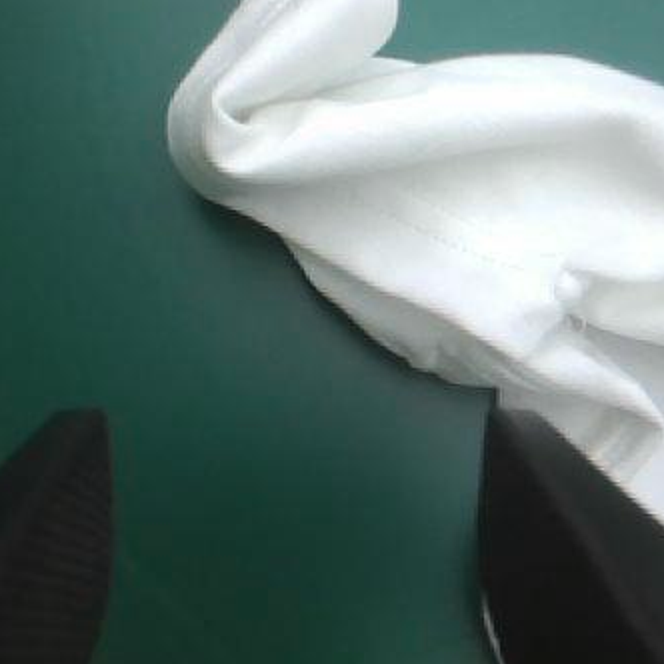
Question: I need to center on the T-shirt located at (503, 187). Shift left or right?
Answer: right

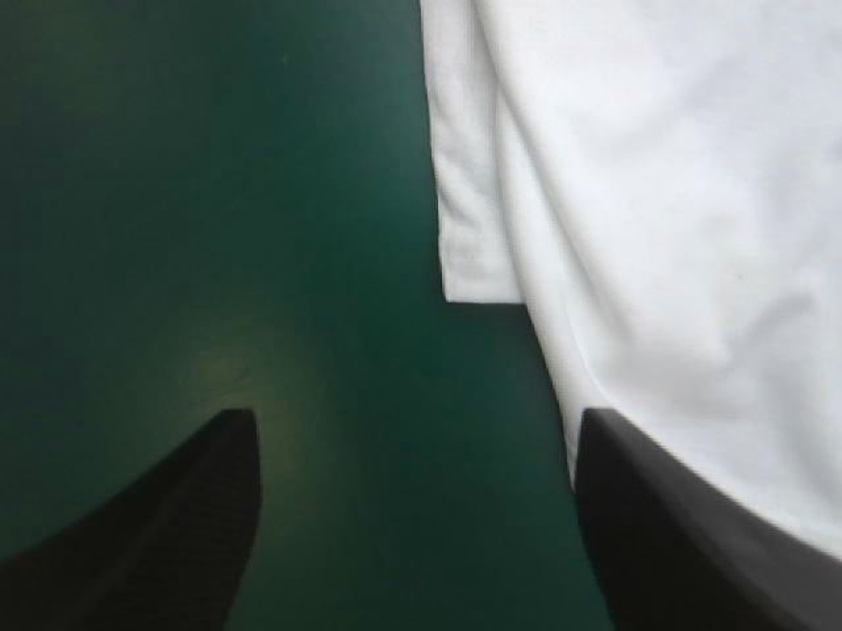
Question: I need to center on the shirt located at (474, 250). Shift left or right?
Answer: right

